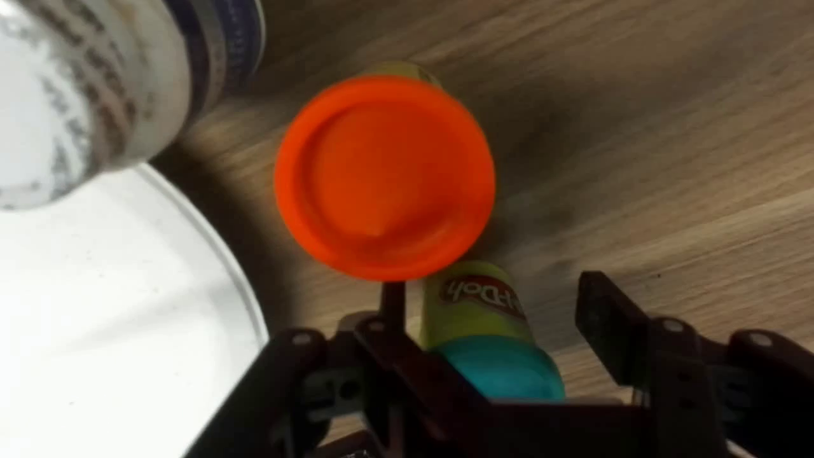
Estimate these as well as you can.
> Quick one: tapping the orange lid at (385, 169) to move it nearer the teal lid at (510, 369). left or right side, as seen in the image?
left
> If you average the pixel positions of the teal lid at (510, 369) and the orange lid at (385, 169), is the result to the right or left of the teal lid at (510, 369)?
left
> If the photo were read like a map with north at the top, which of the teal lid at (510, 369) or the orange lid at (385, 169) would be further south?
the teal lid
